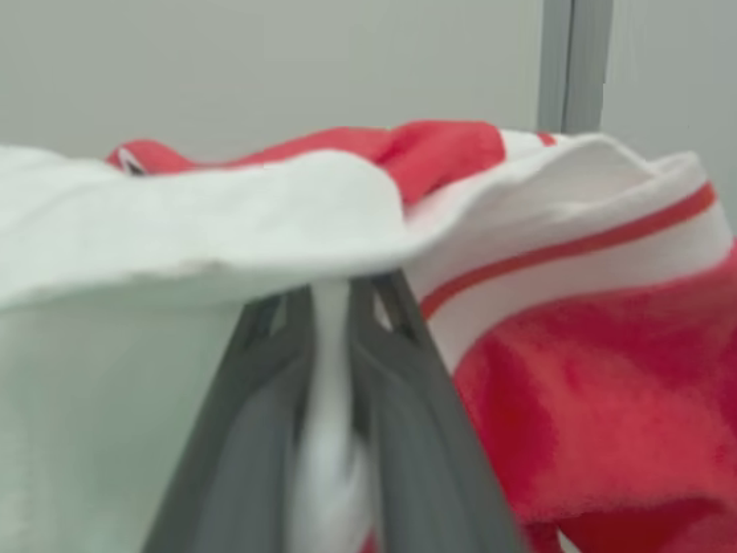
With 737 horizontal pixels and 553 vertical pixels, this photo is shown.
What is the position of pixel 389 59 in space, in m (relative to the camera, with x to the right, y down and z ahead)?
(0.016, -0.168, 0.488)

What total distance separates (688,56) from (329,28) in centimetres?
31.5

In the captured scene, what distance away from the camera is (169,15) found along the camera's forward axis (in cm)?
43.9

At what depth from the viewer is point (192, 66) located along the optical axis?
1.512 feet

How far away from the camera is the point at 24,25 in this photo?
0.42 meters

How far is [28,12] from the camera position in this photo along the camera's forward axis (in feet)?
1.37

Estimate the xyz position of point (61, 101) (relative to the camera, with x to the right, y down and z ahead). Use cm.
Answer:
(-22.4, -12.7, 45.6)

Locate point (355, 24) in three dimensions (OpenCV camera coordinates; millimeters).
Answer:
(-9, -188, 469)

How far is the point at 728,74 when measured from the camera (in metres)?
0.56

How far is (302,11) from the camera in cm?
45.5

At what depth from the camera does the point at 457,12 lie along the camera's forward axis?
480 mm

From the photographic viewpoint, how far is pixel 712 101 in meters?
0.58

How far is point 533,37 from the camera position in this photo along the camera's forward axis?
0.51 metres
